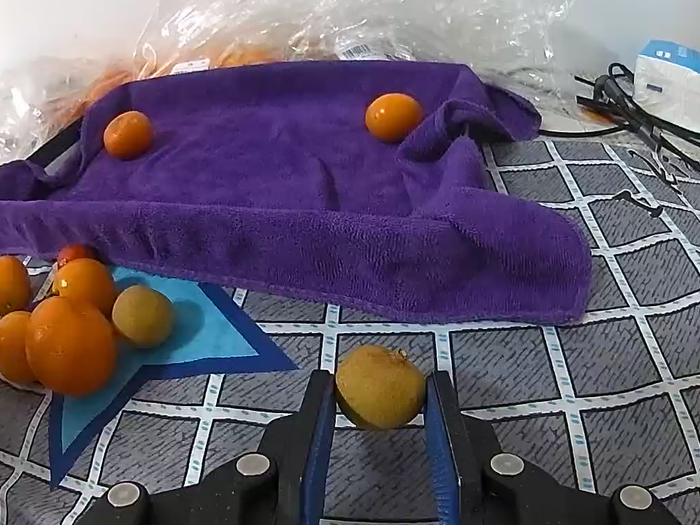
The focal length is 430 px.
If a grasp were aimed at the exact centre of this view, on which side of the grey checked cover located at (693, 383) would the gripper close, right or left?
left

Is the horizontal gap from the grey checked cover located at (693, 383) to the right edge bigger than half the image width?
no

